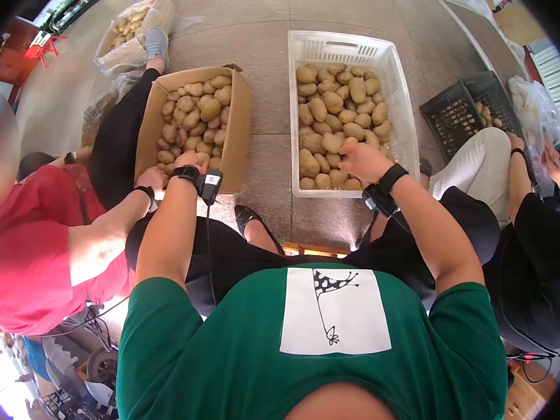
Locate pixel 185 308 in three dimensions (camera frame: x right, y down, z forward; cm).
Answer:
(-11.5, 12.0, 22.6)

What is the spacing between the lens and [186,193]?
1.208ft

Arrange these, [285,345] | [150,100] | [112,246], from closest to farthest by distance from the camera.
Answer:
[285,345] < [112,246] < [150,100]

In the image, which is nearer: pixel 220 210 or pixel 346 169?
pixel 346 169

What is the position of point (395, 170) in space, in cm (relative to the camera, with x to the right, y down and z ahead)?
(19.2, -6.7, 31.8)

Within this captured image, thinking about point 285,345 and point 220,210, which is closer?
point 285,345

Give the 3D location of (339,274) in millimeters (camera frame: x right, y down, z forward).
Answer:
(83, 89, 283)

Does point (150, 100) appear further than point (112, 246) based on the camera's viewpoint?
Yes

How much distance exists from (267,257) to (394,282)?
0.253 meters

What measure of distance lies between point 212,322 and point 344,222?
0.595m

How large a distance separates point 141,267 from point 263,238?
39.5 cm

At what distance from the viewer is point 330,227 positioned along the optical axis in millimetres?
721

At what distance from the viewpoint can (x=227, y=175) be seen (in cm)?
60.7

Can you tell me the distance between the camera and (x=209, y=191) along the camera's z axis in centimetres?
40.3

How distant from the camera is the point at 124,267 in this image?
0.438 m

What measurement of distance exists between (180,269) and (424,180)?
2.804 feet

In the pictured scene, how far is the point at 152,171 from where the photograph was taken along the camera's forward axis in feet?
1.775

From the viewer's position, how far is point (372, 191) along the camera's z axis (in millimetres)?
366

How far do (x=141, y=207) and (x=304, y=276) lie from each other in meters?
0.420

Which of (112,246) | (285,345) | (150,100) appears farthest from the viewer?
(150,100)

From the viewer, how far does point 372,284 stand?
0.257 m

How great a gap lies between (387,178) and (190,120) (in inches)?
23.13

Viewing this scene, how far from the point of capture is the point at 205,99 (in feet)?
1.892
